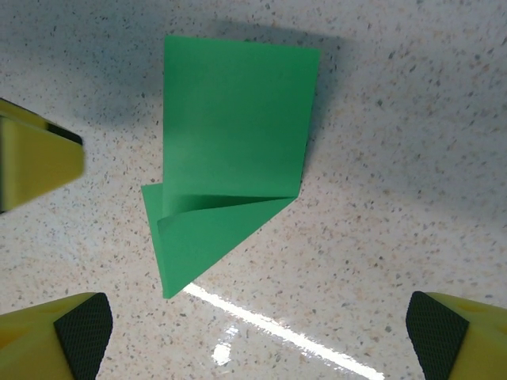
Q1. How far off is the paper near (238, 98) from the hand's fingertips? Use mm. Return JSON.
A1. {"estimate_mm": 138}

